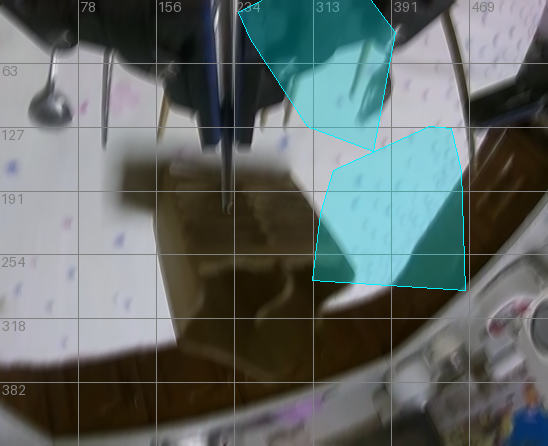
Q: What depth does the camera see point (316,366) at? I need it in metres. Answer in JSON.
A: {"estimate_m": 1.352}
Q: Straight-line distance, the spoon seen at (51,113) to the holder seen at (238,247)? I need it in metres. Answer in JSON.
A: {"estimate_m": 0.179}
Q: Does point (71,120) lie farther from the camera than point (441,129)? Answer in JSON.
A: {"estimate": false}
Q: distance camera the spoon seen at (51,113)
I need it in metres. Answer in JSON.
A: {"estimate_m": 0.211}
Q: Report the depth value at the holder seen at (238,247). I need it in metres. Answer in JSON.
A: {"estimate_m": 0.260}
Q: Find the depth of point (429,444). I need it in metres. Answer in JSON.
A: {"estimate_m": 1.889}
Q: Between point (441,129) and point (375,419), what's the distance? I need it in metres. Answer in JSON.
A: {"estimate_m": 1.947}
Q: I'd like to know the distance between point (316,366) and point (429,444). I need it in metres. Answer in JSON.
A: {"estimate_m": 1.441}
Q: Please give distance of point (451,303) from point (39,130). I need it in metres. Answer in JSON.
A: {"estimate_m": 1.346}
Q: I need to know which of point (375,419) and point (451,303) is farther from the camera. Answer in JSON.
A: {"estimate": "point (375,419)"}
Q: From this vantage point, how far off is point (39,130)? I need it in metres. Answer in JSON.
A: {"estimate_m": 0.215}
